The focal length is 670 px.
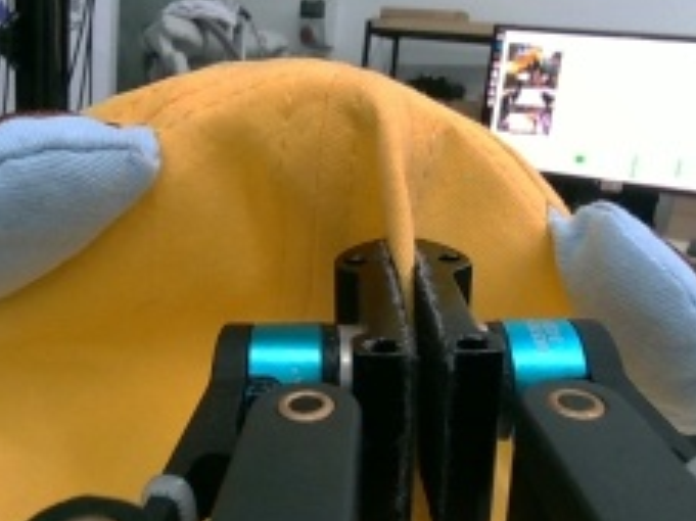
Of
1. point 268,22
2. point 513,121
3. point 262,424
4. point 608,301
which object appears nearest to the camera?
point 262,424

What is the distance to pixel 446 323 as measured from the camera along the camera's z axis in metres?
0.086

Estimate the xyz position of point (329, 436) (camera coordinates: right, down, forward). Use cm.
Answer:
(-0.2, 1.7, 6.5)

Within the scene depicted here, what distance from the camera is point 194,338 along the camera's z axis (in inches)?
6.27

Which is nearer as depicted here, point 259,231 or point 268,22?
point 259,231

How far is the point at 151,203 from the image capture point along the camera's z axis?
14.9 cm

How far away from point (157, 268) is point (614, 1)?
3078 mm

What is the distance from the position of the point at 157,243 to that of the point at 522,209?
8.7 centimetres

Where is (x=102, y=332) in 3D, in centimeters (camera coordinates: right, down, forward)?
(-5.9, 1.7, 15.8)

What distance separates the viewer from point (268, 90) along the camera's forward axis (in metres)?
0.149

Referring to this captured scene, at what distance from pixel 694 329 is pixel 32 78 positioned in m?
1.436

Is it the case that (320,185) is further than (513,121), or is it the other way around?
(513,121)

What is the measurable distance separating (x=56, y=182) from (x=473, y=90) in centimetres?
323.0

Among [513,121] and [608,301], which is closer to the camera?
[608,301]

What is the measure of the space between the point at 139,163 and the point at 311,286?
4.7cm

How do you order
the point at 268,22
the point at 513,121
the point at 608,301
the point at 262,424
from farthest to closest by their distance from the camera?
the point at 268,22
the point at 513,121
the point at 608,301
the point at 262,424

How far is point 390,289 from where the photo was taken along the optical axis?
0.098m

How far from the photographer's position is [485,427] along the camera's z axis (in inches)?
3.19

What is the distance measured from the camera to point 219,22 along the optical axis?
2.878 meters

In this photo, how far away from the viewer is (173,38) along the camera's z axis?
2.748 meters

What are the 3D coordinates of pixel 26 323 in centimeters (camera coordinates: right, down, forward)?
(-7.6, 1.5, 15.5)

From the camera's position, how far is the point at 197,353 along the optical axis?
159 millimetres
